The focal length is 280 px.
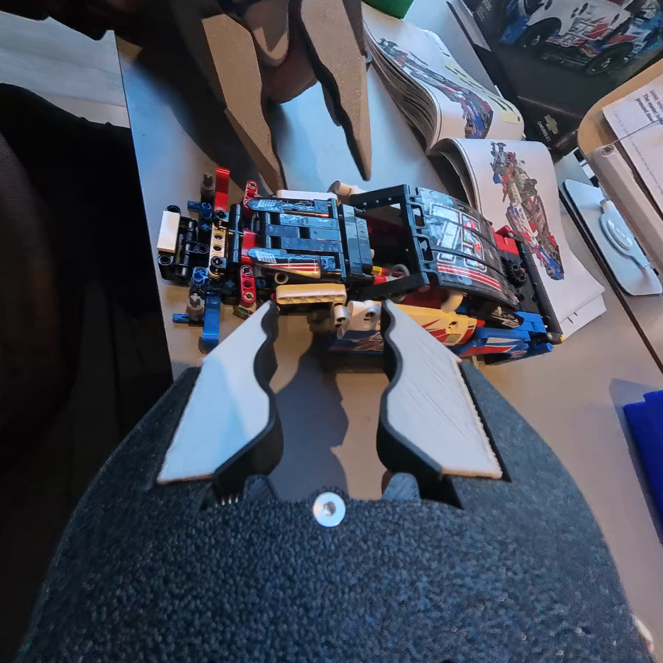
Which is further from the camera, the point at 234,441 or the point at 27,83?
the point at 27,83

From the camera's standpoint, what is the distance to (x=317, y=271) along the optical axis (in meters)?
0.15

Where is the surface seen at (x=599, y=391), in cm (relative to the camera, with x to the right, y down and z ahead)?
(29.8, 6.6, 30.9)

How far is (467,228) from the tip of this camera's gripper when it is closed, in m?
0.11

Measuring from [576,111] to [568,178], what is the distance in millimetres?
100

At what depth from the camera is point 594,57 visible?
43.7cm

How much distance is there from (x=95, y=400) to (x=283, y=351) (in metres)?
0.15

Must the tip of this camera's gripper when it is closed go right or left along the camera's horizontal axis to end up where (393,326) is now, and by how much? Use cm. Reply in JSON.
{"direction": "right", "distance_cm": 2.6}

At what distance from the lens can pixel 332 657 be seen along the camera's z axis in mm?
37

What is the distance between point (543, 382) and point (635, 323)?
28.1 centimetres

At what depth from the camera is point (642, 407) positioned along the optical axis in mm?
296

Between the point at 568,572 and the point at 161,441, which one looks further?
the point at 161,441

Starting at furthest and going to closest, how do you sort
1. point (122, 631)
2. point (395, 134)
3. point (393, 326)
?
point (395, 134) → point (393, 326) → point (122, 631)

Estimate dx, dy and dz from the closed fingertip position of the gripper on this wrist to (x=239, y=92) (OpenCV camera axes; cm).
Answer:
(-5.3, -12.5, 0.9)

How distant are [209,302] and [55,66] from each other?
4.589ft

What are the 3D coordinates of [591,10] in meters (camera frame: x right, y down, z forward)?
(0.409, -0.504, 0.437)

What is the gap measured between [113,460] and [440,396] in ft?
0.28

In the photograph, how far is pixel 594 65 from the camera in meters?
0.44

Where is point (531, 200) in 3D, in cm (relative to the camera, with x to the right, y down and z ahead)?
(25.6, -16.8, 35.7)

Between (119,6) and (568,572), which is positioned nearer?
(568,572)

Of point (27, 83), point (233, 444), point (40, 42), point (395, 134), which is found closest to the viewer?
point (233, 444)

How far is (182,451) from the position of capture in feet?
0.21

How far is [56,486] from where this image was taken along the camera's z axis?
6.89 inches

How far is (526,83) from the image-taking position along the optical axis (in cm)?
52.2

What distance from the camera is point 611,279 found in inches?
16.78

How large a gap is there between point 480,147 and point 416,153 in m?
0.07

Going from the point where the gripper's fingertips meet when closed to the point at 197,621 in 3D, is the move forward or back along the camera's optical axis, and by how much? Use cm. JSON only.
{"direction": "back", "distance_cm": 11.4}
